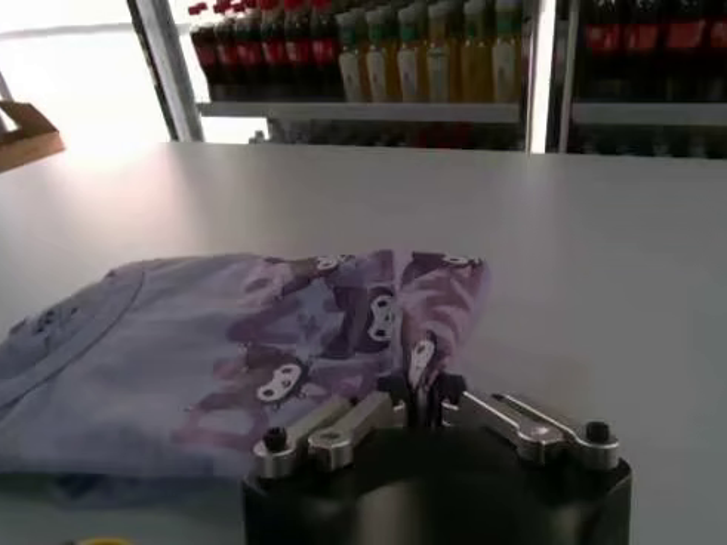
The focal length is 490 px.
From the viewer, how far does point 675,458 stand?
0.22 m

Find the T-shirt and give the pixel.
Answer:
(227, 348)

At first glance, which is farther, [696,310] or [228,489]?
[696,310]

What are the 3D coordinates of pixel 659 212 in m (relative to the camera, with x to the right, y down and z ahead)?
(0.263, -0.054, 0.413)

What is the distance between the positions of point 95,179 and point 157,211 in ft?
0.59

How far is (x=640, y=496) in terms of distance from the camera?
0.685ft

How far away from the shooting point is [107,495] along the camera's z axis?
0.25 m

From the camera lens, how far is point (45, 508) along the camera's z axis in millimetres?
249

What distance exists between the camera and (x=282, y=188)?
0.57 m

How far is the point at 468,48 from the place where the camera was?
1030 millimetres

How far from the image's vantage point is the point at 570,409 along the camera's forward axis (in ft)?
0.83

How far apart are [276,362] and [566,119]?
36.01 inches

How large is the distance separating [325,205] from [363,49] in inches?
30.09

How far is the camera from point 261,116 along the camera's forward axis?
134.8 centimetres

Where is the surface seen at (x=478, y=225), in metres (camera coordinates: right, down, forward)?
(0.105, -0.042, 0.436)

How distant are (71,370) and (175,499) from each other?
0.263 feet

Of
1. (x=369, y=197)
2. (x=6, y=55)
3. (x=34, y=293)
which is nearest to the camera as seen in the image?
(x=34, y=293)

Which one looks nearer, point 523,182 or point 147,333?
point 147,333
